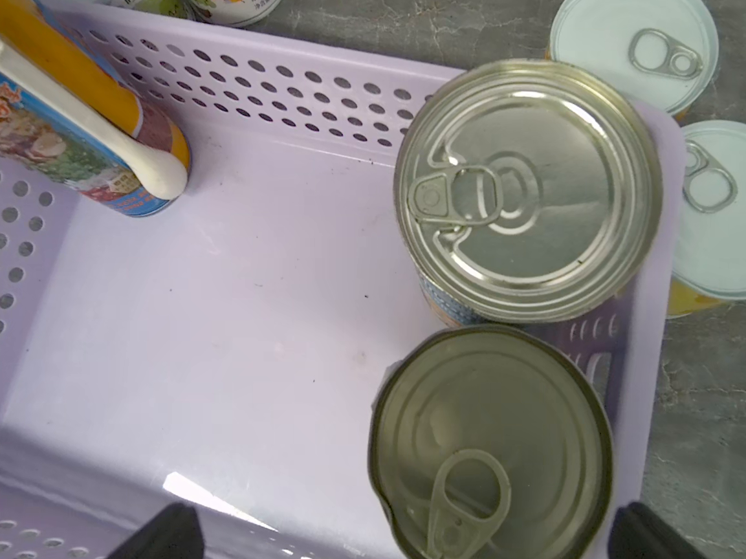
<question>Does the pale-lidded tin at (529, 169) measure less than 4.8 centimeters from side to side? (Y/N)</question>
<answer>N.</answer>
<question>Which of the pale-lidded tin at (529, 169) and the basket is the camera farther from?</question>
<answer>The farther one is the basket.</answer>
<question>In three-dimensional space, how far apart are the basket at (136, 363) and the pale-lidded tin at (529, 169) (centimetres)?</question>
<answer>Looks like 24.3 centimeters.</answer>
